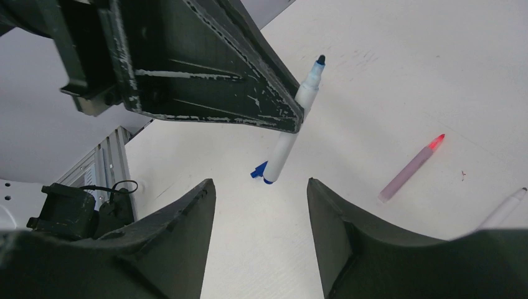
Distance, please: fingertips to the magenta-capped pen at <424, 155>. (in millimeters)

around 241 millimeters

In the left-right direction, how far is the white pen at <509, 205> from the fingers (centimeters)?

right by 23.3 centimeters

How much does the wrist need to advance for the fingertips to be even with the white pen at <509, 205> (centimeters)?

around 4.0 centimeters

